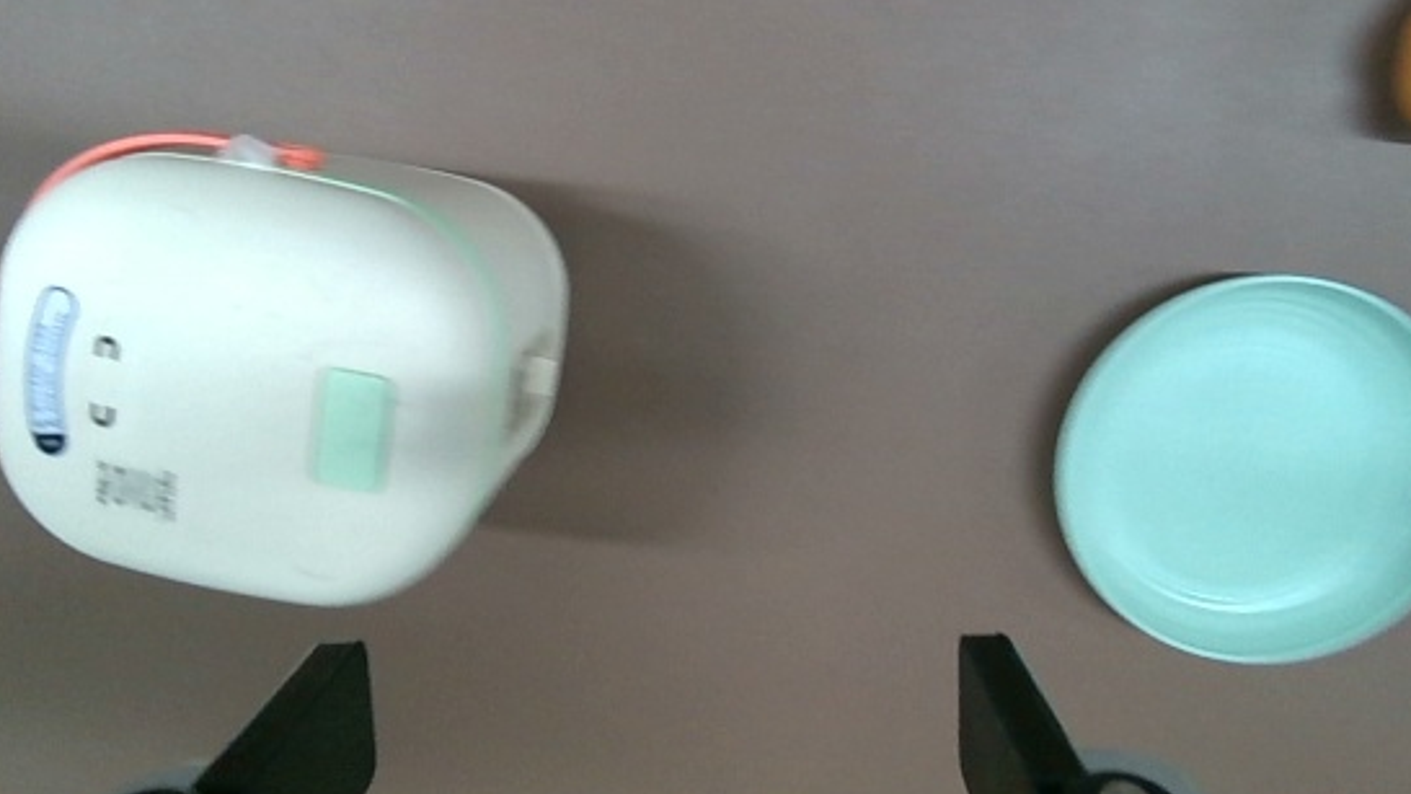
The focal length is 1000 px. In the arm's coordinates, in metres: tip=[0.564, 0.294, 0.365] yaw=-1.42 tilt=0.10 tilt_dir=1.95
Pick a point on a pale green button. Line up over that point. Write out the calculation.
Pale green button: at (355, 402)
Going straight down, the gripper lands at: (792, 281)
Offset right in the image ≈ -0.146 m
Offset up in the image ≈ -0.014 m
Image right, in the arm's axes = (cos(yaw), sin(yaw)) = (cos(-1.42), sin(-1.42)) = (0.150, -0.989)
Image up, in the arm's axes = (-sin(yaw), cos(yaw)) = (0.989, 0.150)
Move = offset right × image right + offset up × image up = -0.146 × (0.150, -0.989) + (-0.014) × (0.989, 0.150) = (-0.036, 0.142) m
New position = tip + move = (0.564, 0.294) + (-0.036, 0.142) = (0.528, 0.436) m
Distance to move = √((-0.036)² + 0.142²) = 0.146 m
Lined up already (within 0.02 m)? 0.146 ≥ 0.02, so no
